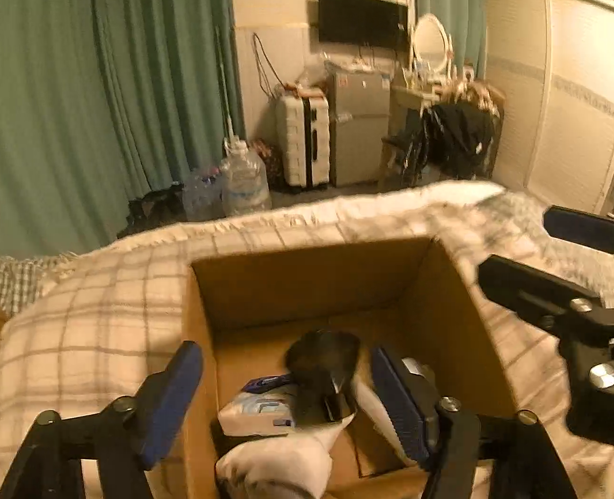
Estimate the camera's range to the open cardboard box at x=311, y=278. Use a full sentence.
The open cardboard box at x=311, y=278 has a depth from the camera of 24.3 cm.

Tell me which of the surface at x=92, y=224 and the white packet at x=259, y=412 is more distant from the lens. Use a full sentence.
Comparing how far the surface at x=92, y=224 and the white packet at x=259, y=412 are from the camera, the farther is the surface at x=92, y=224.

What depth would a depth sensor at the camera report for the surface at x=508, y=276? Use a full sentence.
From where the picture was taken, the surface at x=508, y=276 is about 8.6 cm away.

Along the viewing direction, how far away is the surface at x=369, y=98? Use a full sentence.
In camera coordinates, the surface at x=369, y=98 has a depth of 163.4 cm.

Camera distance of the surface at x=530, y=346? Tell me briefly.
The depth of the surface at x=530, y=346 is 22.7 cm.

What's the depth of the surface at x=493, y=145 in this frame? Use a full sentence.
Measured from the camera, the surface at x=493, y=145 is 205.7 cm away.

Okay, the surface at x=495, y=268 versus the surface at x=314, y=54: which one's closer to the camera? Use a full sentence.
Checking the surface at x=495, y=268 against the surface at x=314, y=54, the one with less depth is the surface at x=495, y=268.

